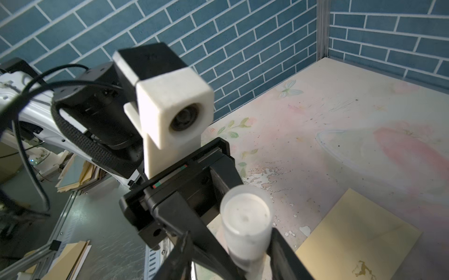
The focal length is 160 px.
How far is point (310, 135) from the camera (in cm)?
45.6
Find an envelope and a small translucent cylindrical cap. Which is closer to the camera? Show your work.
Envelope: at (360, 242), depth ≈ 28.0 cm
Small translucent cylindrical cap: at (247, 212), depth ≈ 8.1 cm
Depths: 8.1 < 28.0
Answer: small translucent cylindrical cap
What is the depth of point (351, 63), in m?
0.60
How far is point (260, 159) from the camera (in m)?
0.47
